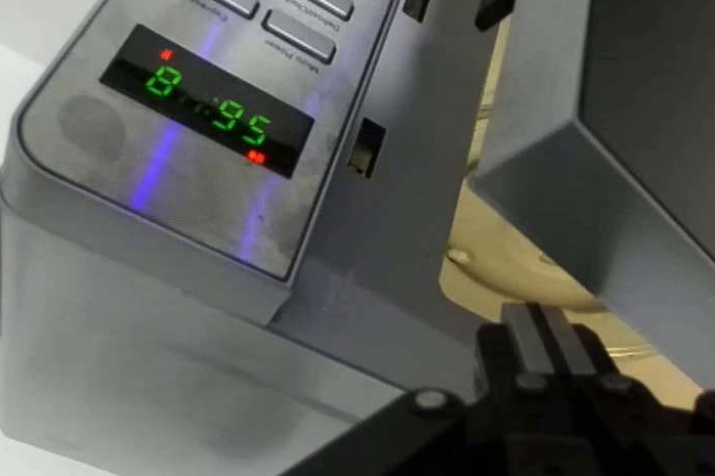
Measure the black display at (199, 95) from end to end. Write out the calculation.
True size ≈ 5.5 cm
Opposite edges: (118, 52), (302, 150)
Size in the image = √((302 - 118)² + (150 - 52)²) = 208 px
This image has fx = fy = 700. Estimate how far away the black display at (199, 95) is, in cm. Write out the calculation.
Distance from the camera = focal length · true size / size in the image = 700 · 5.5 / 208 = 18.5 cm
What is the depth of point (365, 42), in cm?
23.4
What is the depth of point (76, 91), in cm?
17.7
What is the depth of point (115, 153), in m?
0.175
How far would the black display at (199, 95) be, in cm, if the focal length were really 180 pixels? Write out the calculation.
Distance from the camera = focal length · true size / size in the image = 180 · 5.5 / 208 = 4.8 cm
